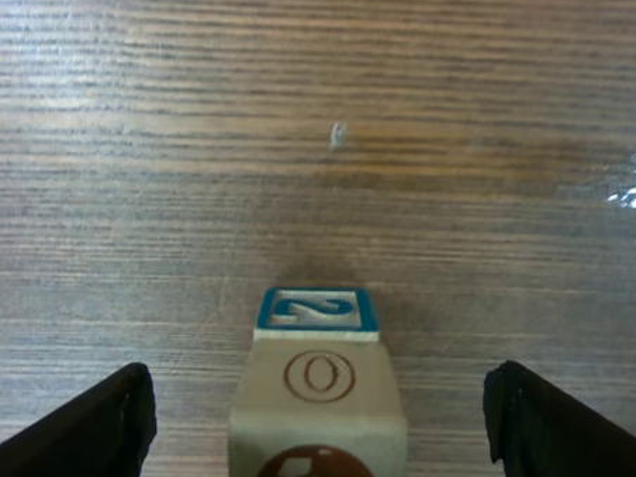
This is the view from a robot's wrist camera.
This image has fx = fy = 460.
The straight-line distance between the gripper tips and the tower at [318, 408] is 1.8 cm.
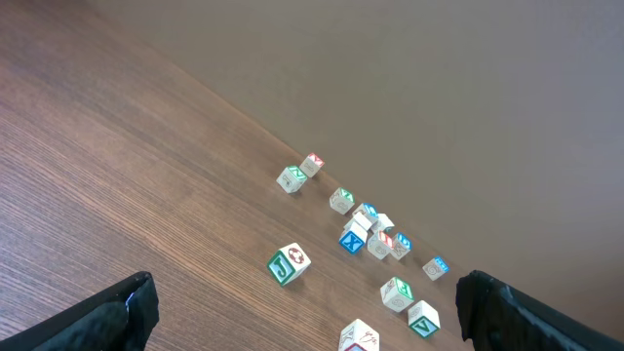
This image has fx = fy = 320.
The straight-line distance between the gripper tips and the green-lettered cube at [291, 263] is 24.3 cm.
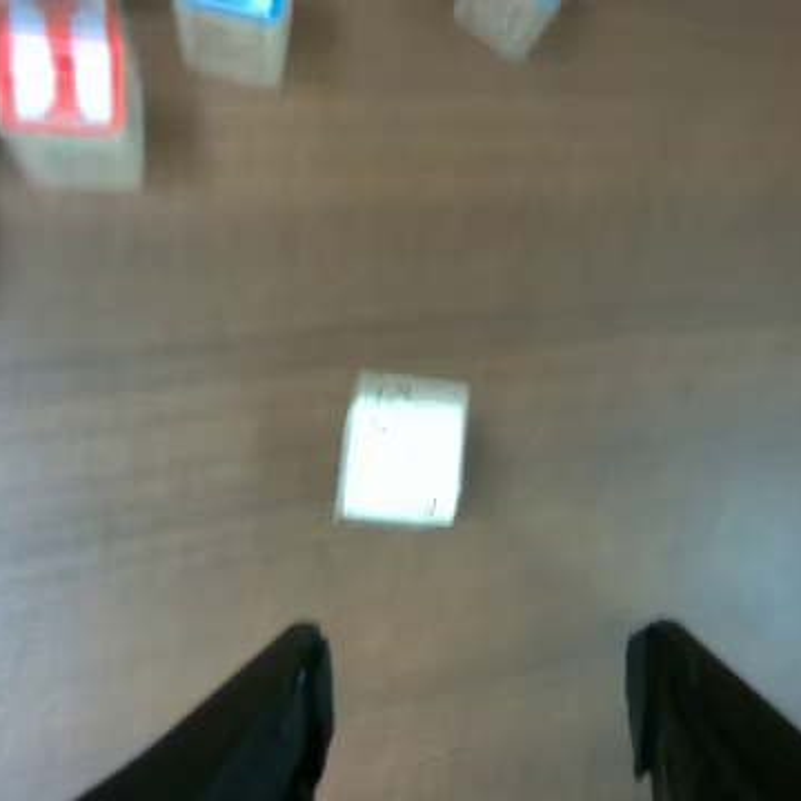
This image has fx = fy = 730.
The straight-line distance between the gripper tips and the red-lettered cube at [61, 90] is 18.4 cm.
